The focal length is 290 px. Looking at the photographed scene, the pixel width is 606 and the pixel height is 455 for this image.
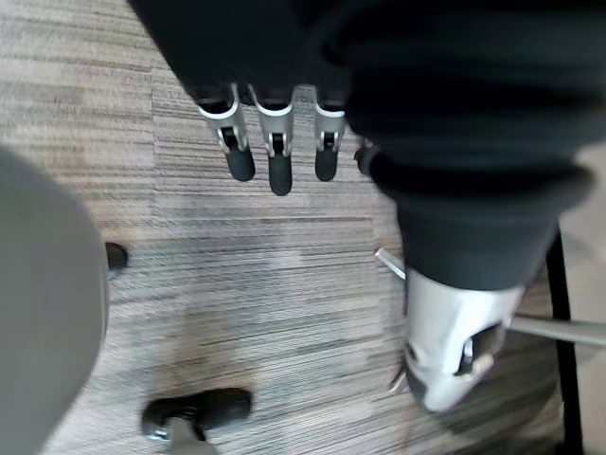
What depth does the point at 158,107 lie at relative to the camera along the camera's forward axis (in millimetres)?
549

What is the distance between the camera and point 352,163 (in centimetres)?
70.6

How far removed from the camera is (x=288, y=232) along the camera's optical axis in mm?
619

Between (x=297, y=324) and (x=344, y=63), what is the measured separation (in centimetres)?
59.2

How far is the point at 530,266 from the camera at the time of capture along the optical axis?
3.65 inches

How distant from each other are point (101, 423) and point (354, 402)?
47.4 centimetres

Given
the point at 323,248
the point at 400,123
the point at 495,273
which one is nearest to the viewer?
the point at 400,123

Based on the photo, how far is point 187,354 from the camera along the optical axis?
1.703 feet

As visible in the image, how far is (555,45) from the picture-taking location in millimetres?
50

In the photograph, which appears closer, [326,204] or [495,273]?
[495,273]

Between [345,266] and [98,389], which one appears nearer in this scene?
[98,389]

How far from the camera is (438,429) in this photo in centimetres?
71.3

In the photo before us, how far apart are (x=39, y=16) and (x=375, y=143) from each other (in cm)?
74.9

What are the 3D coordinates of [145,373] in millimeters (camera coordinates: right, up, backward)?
(-283, -234, -489)

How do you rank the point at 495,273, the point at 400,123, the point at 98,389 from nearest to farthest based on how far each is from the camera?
the point at 400,123, the point at 495,273, the point at 98,389

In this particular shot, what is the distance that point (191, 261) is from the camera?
1.759ft

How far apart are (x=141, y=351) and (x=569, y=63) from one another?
598 mm

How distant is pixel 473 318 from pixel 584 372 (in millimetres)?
1032

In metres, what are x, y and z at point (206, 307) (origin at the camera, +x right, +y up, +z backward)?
(-0.196, -0.134, -0.537)

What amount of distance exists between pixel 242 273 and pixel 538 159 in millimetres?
551

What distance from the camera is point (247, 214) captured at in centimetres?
59.0

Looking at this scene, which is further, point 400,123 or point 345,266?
point 345,266

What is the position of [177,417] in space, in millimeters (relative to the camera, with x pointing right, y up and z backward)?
(-219, -298, -471)
